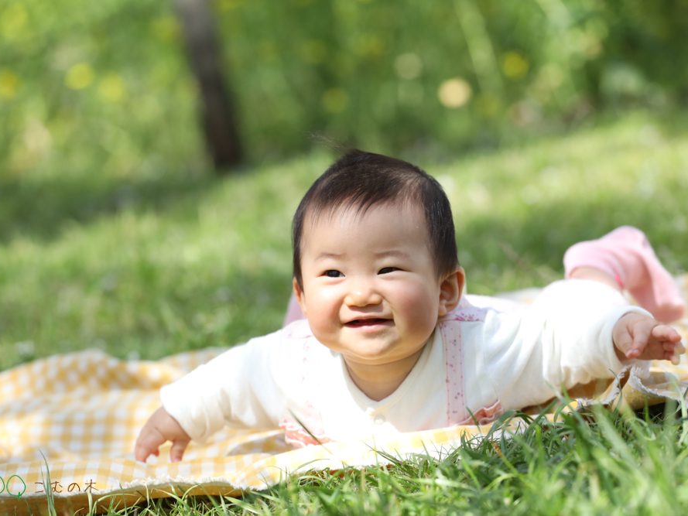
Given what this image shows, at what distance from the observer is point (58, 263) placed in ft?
12.0

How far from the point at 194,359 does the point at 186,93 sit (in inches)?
193

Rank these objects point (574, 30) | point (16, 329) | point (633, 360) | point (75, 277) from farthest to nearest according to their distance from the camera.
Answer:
point (574, 30)
point (75, 277)
point (16, 329)
point (633, 360)

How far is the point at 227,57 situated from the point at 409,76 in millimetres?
1619

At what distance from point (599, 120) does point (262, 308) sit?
3533mm

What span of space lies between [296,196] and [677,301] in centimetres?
274

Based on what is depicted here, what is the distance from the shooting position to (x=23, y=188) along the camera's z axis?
5881mm

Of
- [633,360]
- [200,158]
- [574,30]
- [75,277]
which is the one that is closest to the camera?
[633,360]

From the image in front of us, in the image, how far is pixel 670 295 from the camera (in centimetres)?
203

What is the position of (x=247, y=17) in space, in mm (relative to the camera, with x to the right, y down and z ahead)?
(-861, -2143, 6632)

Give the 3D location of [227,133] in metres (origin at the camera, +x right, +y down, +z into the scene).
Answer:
(-0.90, -0.97, 5.81)

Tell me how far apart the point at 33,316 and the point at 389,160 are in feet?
6.54

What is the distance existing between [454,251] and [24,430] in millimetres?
1292

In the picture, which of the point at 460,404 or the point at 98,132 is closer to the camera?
the point at 460,404

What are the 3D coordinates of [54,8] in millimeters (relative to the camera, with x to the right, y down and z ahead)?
(-2603, -2249, 6730)

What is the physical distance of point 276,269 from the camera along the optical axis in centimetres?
322

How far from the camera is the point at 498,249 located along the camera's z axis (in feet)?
9.97

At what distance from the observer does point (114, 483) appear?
5.04 ft

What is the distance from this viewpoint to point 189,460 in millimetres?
1758

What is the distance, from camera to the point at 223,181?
5.24m

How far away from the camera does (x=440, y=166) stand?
476 cm

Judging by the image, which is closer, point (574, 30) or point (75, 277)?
point (75, 277)

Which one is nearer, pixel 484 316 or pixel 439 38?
pixel 484 316
